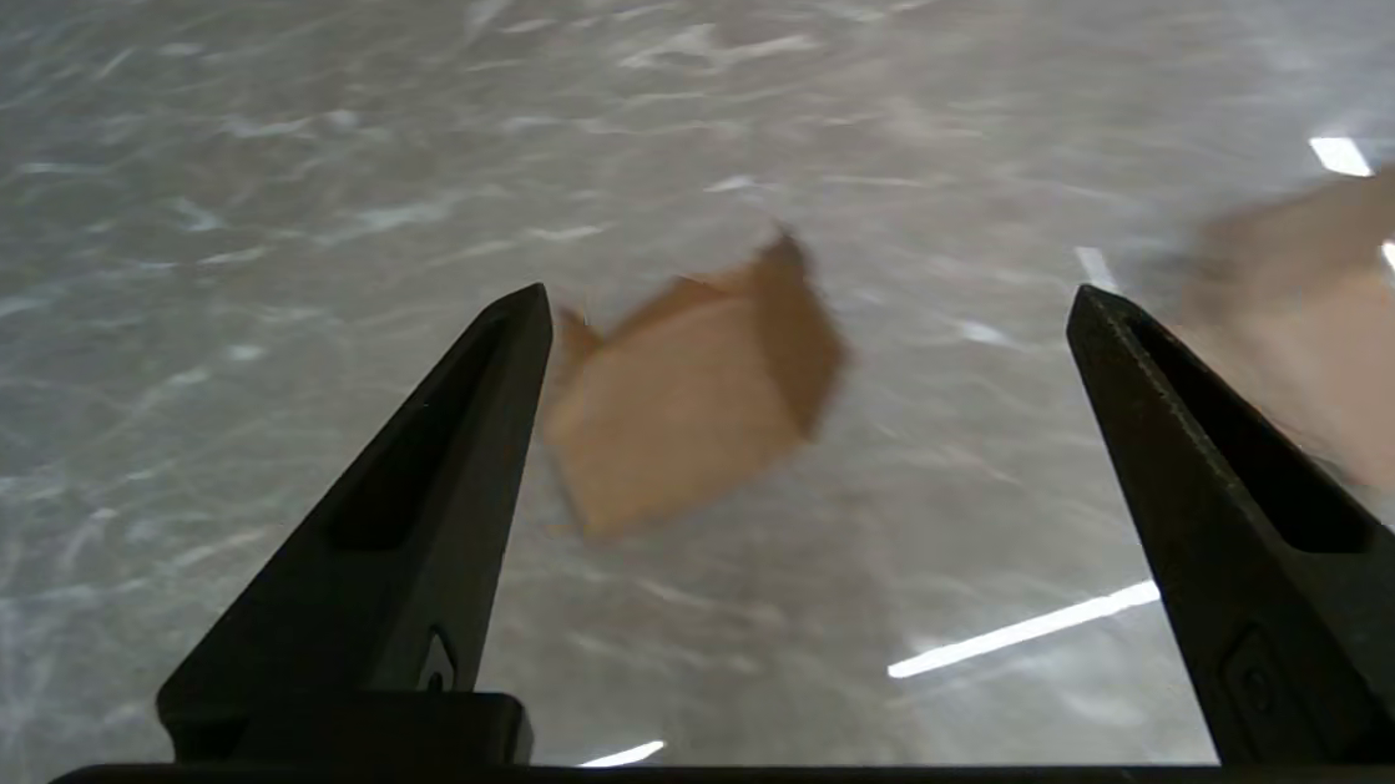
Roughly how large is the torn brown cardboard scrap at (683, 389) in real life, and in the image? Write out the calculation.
Actual size ≈ 10.9 cm
Edges: (547, 439), (837, 335)
Size in pixels = √((837 − 547)² + (439 − 335)²) = 308 px
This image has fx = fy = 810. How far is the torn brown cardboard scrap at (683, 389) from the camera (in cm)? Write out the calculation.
Distance = focal length × actual size ÷ size in pixels = 810 × 10.9 ÷ 308 = 28.7 cm
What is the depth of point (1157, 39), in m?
0.350
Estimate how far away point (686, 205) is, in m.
0.318
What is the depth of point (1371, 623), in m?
0.069
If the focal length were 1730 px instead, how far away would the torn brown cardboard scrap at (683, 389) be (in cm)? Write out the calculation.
Distance = focal length × actual size ÷ size in pixels = 1730 × 10.9 ÷ 308 = 61.2 cm
